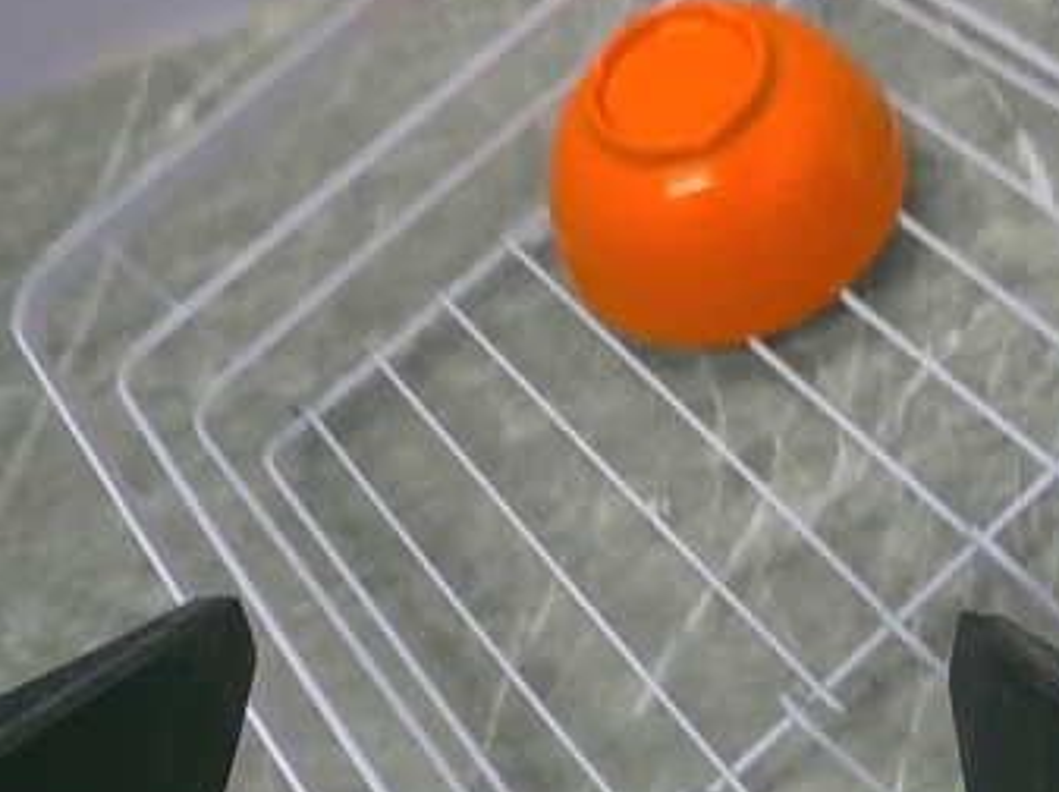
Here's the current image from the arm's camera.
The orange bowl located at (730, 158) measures 104 mm across.
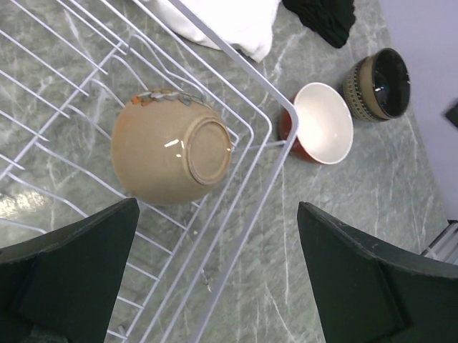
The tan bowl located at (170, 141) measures 103 mm across.
